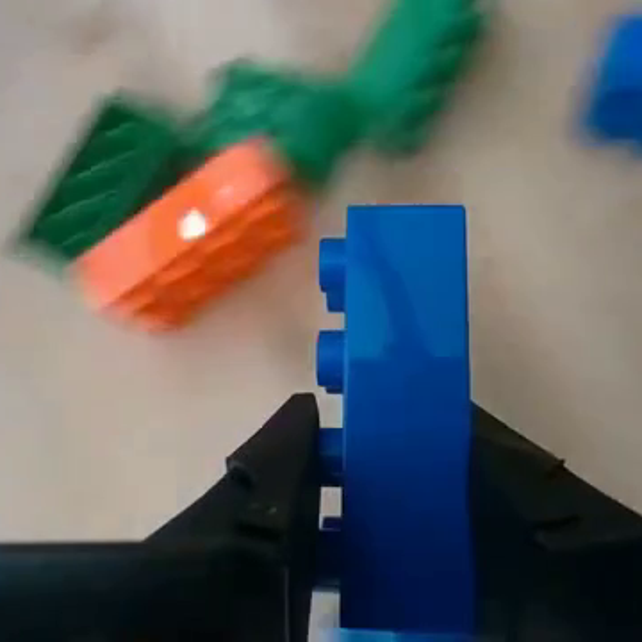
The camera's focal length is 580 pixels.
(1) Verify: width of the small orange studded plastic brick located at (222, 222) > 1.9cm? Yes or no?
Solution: yes
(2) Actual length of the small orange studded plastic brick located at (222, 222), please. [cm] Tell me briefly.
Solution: 7cm end to end.
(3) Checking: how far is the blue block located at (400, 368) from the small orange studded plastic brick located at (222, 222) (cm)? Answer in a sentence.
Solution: It's about 10cm.
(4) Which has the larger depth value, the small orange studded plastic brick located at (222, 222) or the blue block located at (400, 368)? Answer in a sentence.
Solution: The small orange studded plastic brick is further away.
